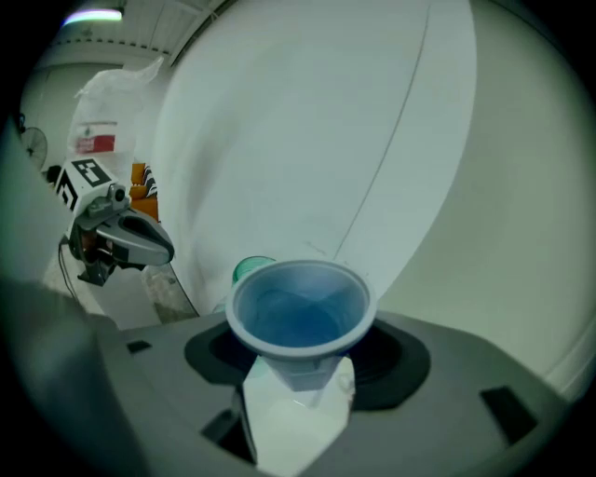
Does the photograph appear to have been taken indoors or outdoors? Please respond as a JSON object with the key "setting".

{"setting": "indoors"}

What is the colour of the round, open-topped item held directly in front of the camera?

Translucent blue

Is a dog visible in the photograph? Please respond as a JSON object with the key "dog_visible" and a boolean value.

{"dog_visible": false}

Tell me how far it is between the spot at pixel (x=392, y=252) and the cup at (x=301, y=313). In metres, please.

0.148

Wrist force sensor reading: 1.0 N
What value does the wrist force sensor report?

1.0 N

